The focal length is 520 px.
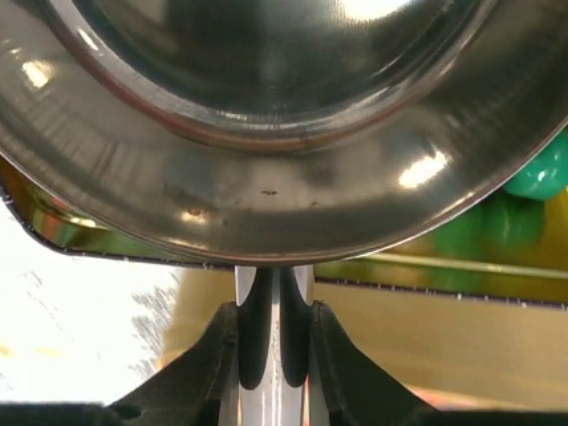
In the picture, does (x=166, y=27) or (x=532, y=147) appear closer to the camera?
(x=532, y=147)

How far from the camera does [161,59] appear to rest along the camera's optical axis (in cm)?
13.3

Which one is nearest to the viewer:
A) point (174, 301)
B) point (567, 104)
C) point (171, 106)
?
point (567, 104)

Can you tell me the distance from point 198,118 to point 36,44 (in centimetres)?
3.9

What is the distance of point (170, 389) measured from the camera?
0.08m

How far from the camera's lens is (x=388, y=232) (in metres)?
0.12

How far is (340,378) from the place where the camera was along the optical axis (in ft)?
0.29

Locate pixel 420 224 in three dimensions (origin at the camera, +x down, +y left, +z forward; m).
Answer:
(0.003, -0.030, 0.116)

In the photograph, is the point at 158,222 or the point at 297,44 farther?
the point at 297,44

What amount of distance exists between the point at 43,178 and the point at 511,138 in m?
0.10

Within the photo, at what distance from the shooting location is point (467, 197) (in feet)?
0.37

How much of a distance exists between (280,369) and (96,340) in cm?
22.8

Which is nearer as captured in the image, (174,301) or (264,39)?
(264,39)

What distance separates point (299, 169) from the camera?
4.92 inches

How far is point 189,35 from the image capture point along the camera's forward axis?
0.13 m

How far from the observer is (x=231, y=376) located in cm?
8.9

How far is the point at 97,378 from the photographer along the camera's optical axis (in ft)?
1.17

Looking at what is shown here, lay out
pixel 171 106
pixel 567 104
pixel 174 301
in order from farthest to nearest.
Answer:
pixel 174 301, pixel 171 106, pixel 567 104

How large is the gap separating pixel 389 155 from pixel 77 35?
0.08 metres

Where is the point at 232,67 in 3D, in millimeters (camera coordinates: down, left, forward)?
(-37, 13, 136)

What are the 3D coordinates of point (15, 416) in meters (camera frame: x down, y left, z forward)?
(0.013, 0.017, 0.033)

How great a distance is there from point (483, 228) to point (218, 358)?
4.68 inches
